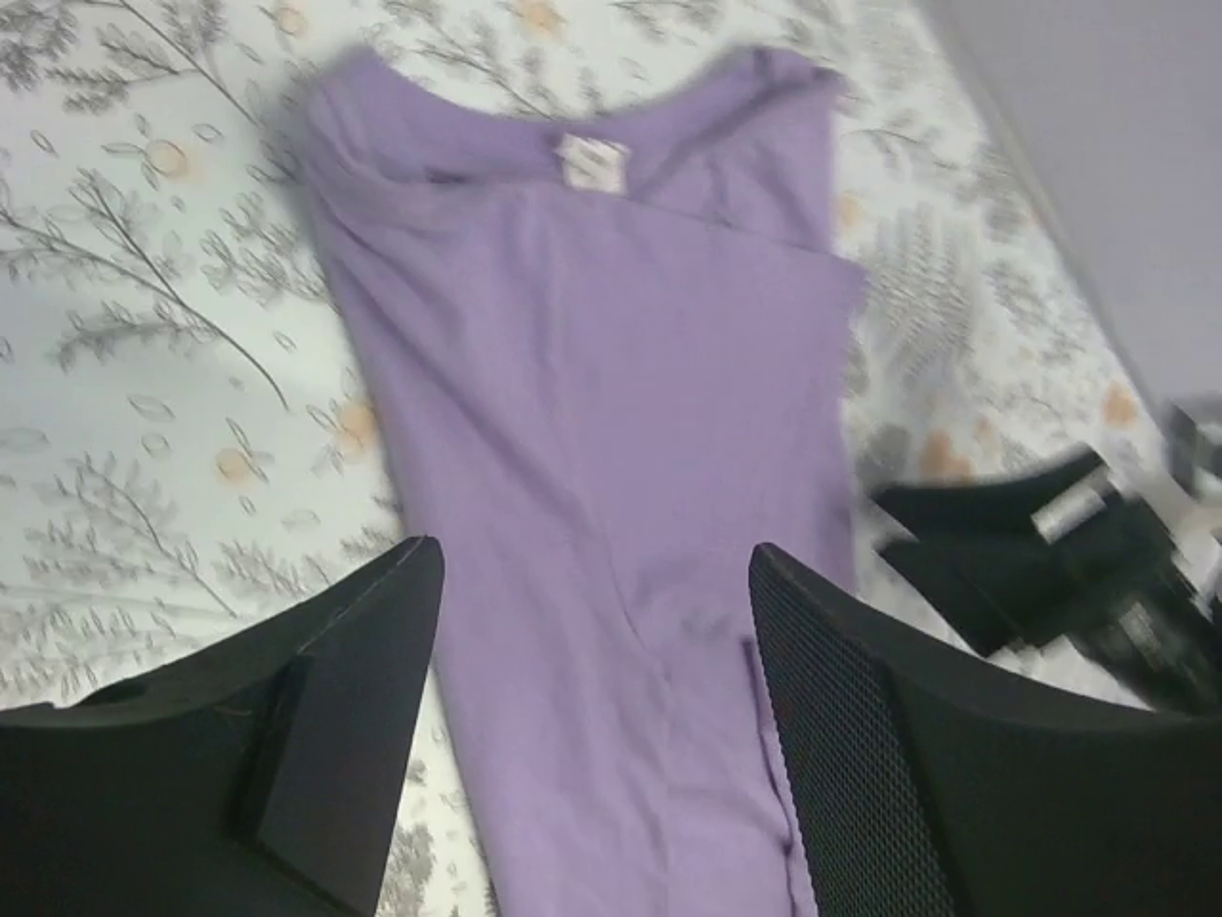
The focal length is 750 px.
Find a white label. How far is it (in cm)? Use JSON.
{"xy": [596, 163], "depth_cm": 28.9}
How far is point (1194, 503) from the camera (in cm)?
36.9
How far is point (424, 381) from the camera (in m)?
0.266
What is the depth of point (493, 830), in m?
0.331
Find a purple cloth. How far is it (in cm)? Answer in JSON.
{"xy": [604, 371], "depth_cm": 31.3}
